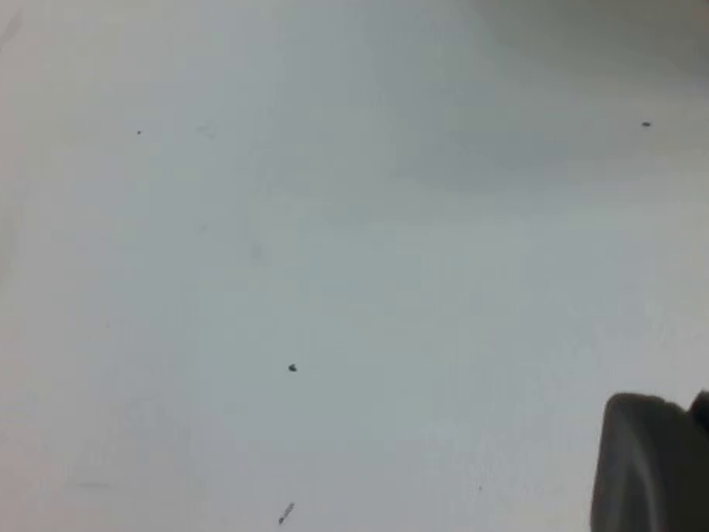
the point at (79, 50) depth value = 46 cm.
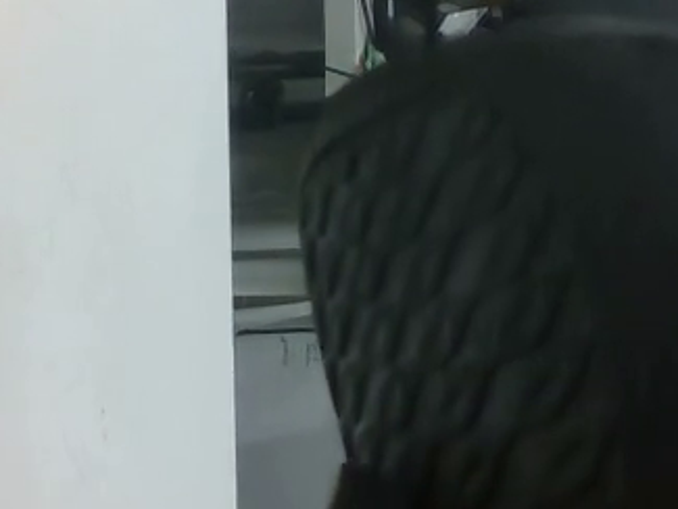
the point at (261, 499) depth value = 255 cm.
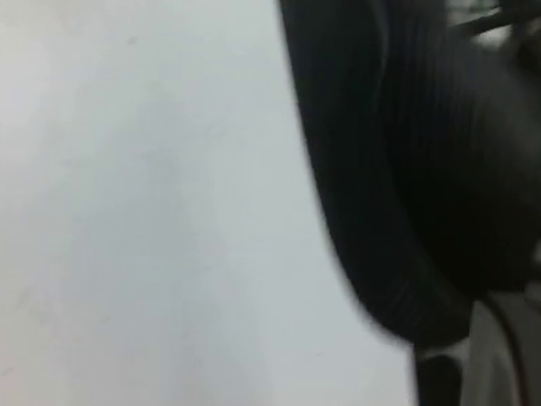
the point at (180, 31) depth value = 53 cm.
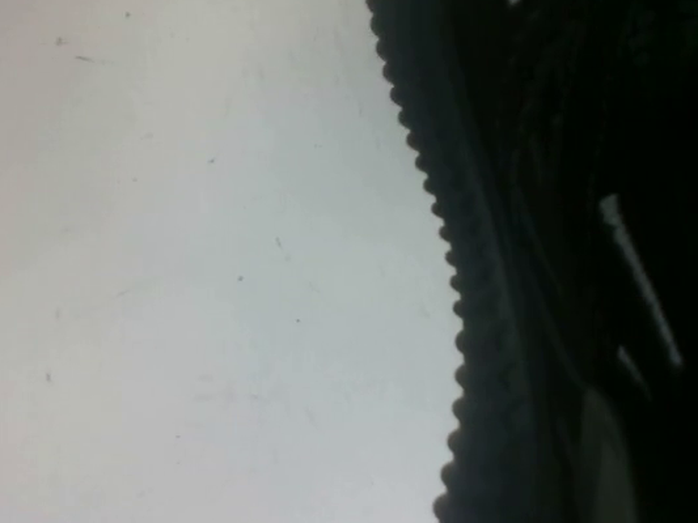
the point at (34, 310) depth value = 35 cm.
